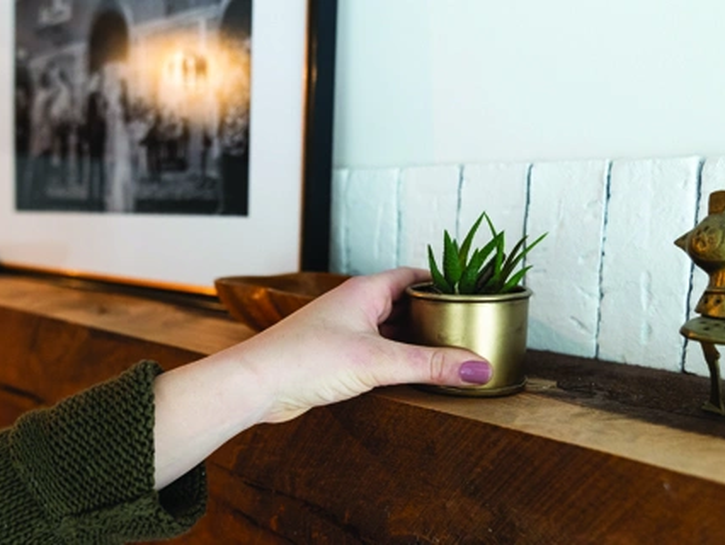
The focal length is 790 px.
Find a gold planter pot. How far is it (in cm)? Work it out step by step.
Location: (475, 332)
Endpoints: (407, 292), (523, 358)
Size in pixels = √((523 − 407)² + (358 − 292)²) = 133 px
Actual size ≈ 7.8 cm
Distance = focal length × actual size ÷ size in pixels = 790 × 7.8 ÷ 133 = 46.3 cm
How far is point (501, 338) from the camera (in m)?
0.461
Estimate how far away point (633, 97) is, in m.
0.531
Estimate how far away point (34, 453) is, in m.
0.497
